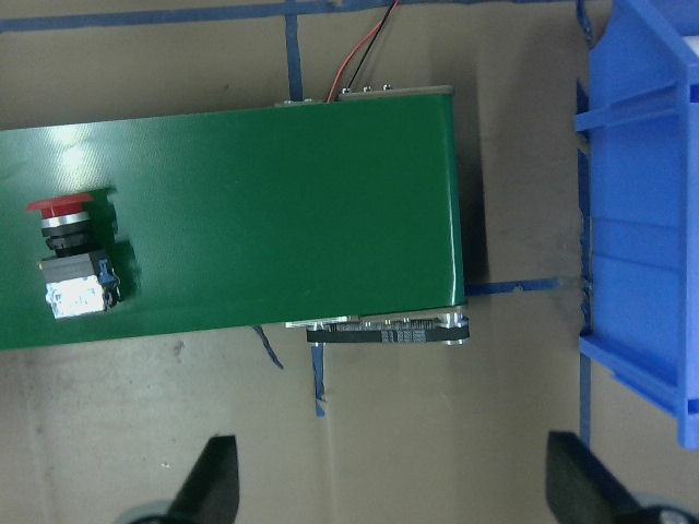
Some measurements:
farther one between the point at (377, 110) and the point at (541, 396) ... point at (541, 396)
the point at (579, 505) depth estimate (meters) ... 0.12
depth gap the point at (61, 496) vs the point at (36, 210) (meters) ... 0.10
